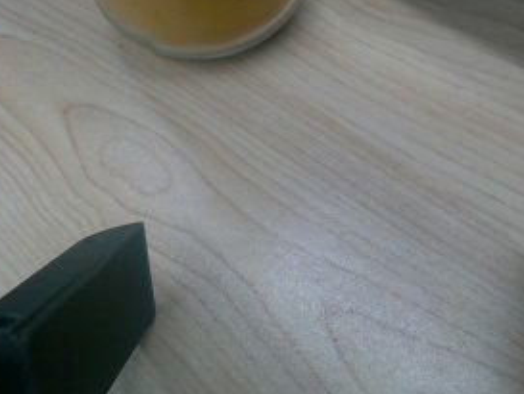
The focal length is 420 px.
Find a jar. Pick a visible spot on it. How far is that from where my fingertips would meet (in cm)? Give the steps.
Where the fingertips would meet: pixel (348, 241), depth ≈ 11.2 cm
Jar: pixel (196, 18), depth ≈ 10.8 cm
Ahead = object depth − fingertip depth = 10.8 − 11.2 = -0.4 cm
Right of the fingertips ≈ -4.0 cm
Down from the fingertips ≈ -5.8 cm
Total distance = √(ahead² + right² + down²) = √((-0.4)² + (-4.0)² + (-5.8)²) = 7.1 cm
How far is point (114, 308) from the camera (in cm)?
7.1
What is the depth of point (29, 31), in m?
0.134
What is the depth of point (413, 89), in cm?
12.1
